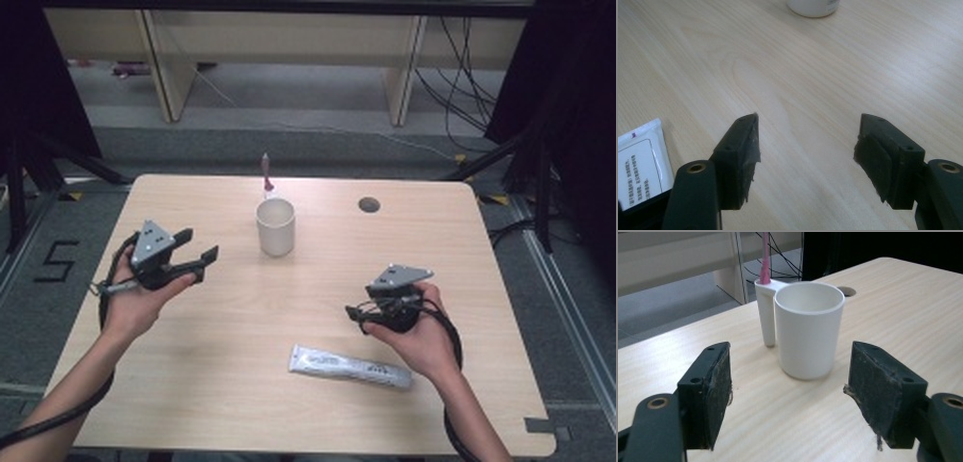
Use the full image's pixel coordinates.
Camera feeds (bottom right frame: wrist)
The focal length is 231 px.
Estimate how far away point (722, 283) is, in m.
2.039
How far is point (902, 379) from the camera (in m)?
0.070
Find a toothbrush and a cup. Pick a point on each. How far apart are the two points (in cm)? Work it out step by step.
Toothbrush: at (764, 246), depth ~ 24.7 cm
Cup: at (809, 327), depth ~ 22.8 cm
Offset across the image ~ 9.9 cm
Depth offset = 24.7 - 22.8 = 1.9 cm
Distance = sqrt(offset across the image**2 + depth offset**2) = sqrt(9.9**2 + 1.9**2) = 10.1 cm
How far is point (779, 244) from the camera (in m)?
1.745
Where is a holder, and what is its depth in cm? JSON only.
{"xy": [767, 312], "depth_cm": 29.9}
